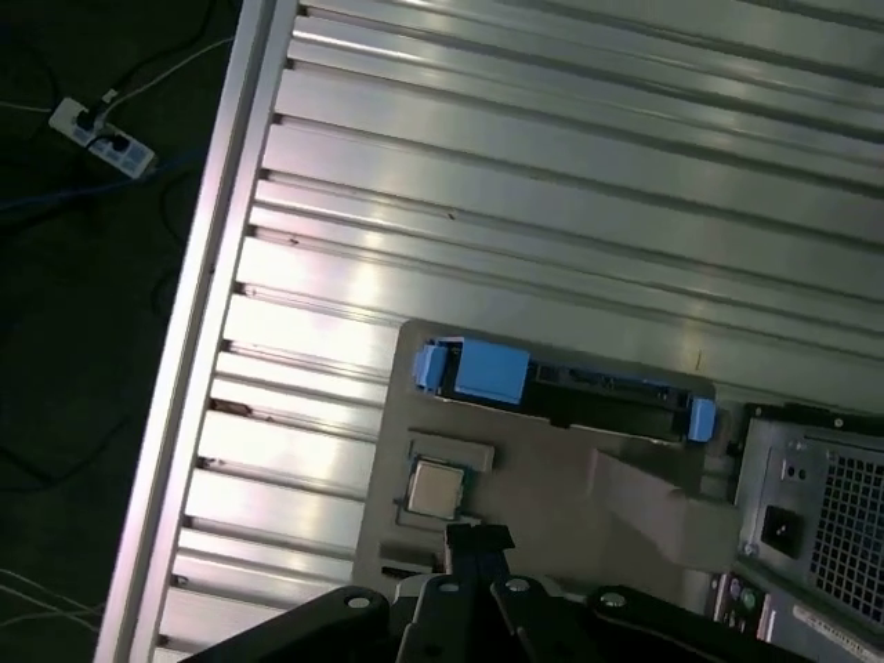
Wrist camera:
Query: Nudge the power strip @ (105, 131) a little leftward in the picture: are the disk @ (477, 369) and the power strip @ (105, 131) then further apart or closer together? Format: JSON
Result: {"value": "further apart"}
Query: Which edge should a side-to-side scan start from, left or right, if the power strip @ (105, 131) is meant to come after the disk @ (477, 369)? Format: JSON
Result: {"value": "right"}
Query: Subtracting the camera distance of the disk @ (477, 369) from that of the power strip @ (105, 131), is the result positive or negative? Format: JSON
Result: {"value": "positive"}
